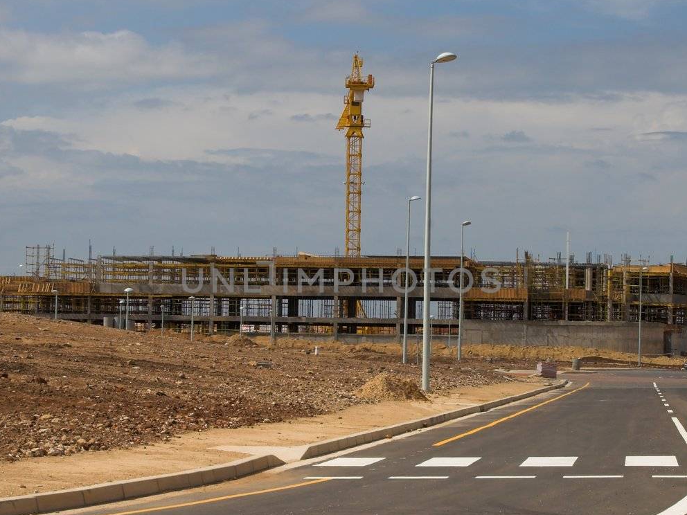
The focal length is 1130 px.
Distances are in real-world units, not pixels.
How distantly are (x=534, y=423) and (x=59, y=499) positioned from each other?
17.7 m

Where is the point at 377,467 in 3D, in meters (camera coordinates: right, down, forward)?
(0.56, 3.42, 18.35)

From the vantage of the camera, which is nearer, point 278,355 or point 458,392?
point 458,392

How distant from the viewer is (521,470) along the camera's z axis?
17.6m

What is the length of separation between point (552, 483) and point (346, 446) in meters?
7.29

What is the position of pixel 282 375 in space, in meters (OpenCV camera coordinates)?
(-2.25, 4.38, 41.92)

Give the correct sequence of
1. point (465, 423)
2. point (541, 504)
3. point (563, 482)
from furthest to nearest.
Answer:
point (465, 423), point (563, 482), point (541, 504)

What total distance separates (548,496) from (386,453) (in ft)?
24.0

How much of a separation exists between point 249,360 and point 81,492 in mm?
34886

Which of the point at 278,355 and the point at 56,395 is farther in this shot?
the point at 278,355

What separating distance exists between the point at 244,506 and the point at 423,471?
15.7 ft

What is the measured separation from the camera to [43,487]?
14349 millimetres

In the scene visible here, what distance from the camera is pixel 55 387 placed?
2619cm

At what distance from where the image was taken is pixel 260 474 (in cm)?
1769

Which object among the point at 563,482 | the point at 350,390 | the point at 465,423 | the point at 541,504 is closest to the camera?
the point at 541,504

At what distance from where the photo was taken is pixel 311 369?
4839cm

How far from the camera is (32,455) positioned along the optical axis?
17.6m

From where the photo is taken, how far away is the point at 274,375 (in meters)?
41.1

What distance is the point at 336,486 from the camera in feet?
50.9

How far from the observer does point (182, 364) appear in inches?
1621

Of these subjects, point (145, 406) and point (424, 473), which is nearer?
point (424, 473)

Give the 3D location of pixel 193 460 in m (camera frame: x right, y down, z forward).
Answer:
(-2.39, 3.24, 18.00)

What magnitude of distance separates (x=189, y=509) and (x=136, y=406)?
12.0 m
